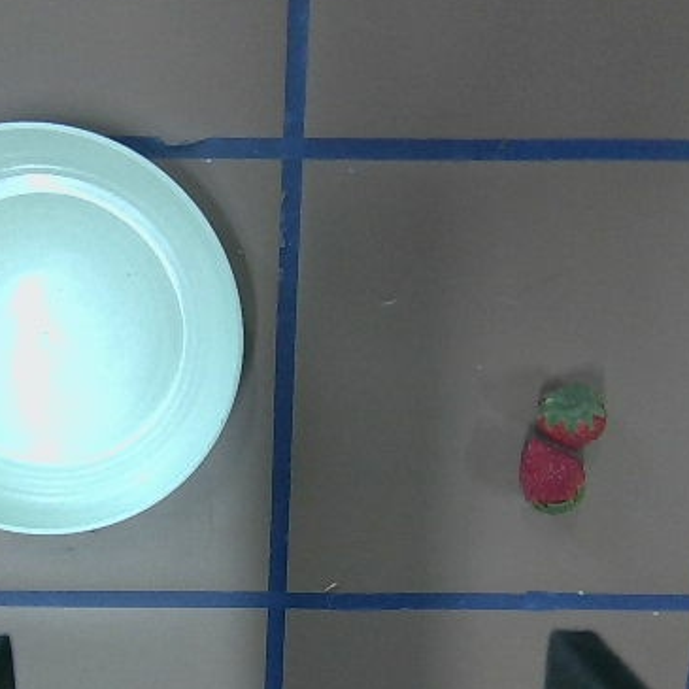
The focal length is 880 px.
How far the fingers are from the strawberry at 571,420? approx. 0.321 m
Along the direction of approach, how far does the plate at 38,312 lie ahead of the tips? approx. 0.292 m
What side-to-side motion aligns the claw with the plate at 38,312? 0.106 m left
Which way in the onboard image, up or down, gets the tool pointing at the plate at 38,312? up
